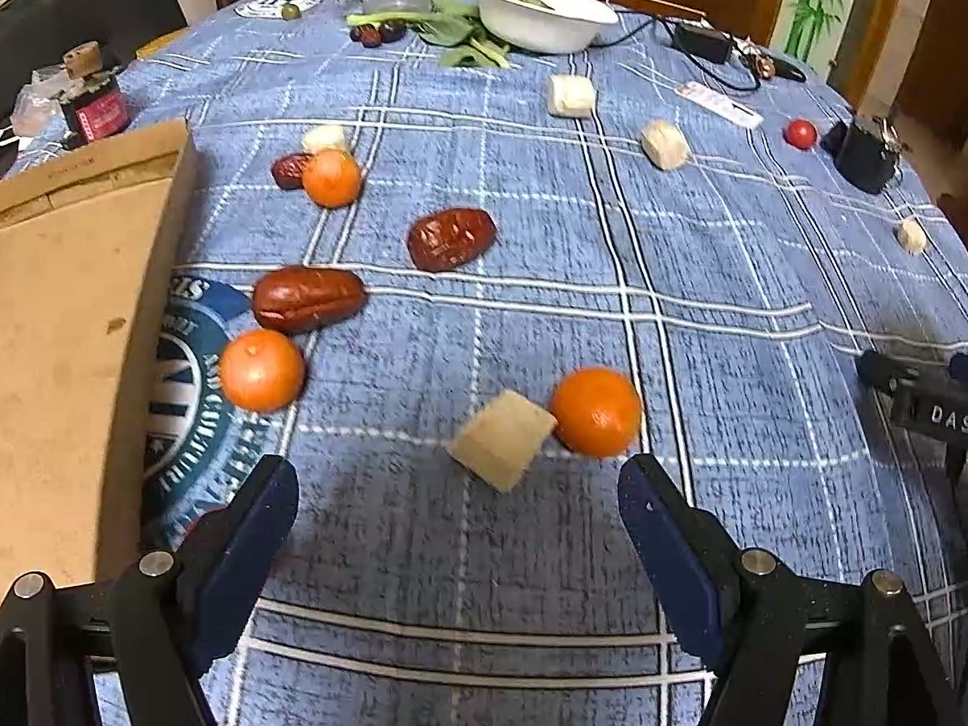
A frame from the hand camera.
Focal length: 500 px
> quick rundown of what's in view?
Small orange fruits, red dates, pale cut chunks, a cardboard box, leafy greens, a white bowl and some black cables on a blue cloth, with gripper fingers in front.
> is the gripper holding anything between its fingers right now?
no, nothing gripped
> Judging by the image, how wide do you think the wrinkled date at (451, 237) is, in inches? Use a full sentence.
The real-world width of the wrinkled date at (451, 237) is close to 1.1 in.
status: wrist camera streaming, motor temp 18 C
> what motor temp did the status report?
18 C
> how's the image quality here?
a bit grainy and soft
> The tan chunk at (503, 438) and the wrinkled date at (451, 237): which one is nearer to the camera? Use a full sentence.
Of the two, the tan chunk at (503, 438) and the wrinkled date at (451, 237), the one nearest the camera is the tan chunk.
